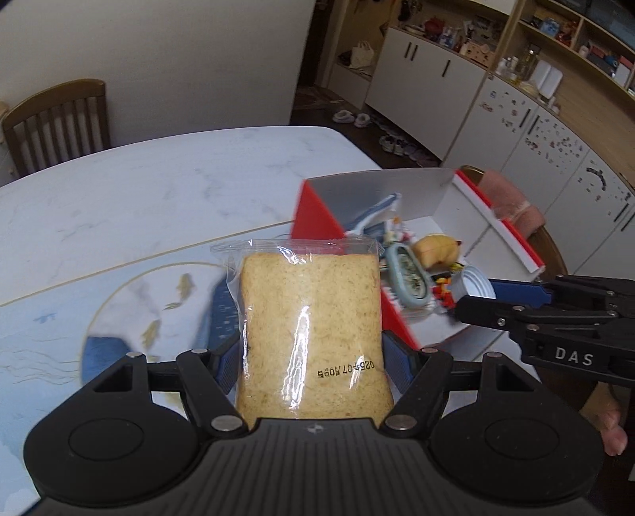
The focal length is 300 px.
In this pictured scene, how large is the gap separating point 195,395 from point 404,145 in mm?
2550

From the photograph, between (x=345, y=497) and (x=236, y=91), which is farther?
(x=236, y=91)

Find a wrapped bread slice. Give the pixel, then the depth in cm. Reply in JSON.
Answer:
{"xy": [313, 337], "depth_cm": 13.7}

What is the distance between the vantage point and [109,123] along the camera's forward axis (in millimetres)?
878

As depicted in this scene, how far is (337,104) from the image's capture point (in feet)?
8.262

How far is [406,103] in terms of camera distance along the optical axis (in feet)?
6.751

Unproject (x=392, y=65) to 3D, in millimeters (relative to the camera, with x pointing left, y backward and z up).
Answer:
(-647, -1999, 1656)

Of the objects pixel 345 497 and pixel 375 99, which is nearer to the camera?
pixel 345 497

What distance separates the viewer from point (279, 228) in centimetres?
41.0

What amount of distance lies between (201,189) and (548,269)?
733 millimetres

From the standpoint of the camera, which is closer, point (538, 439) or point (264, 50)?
point (538, 439)

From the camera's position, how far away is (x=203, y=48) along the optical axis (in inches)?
34.42

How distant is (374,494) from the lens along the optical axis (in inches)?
1.55

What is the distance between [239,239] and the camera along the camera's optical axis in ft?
1.255

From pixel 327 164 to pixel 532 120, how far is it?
1634 mm

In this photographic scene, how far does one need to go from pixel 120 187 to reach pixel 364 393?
468mm

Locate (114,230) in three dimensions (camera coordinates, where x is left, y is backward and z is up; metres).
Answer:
(0.278, -0.344, 0.047)

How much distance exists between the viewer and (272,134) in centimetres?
57.2
